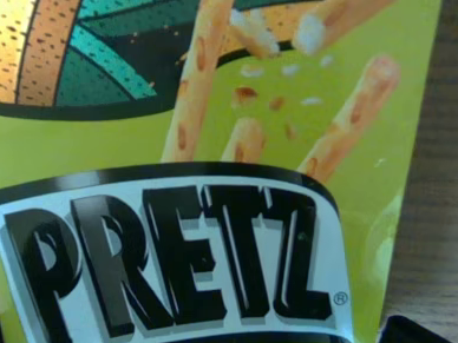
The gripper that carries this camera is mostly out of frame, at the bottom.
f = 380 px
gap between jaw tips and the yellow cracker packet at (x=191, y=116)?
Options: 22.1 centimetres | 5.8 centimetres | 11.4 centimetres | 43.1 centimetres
5.8 centimetres

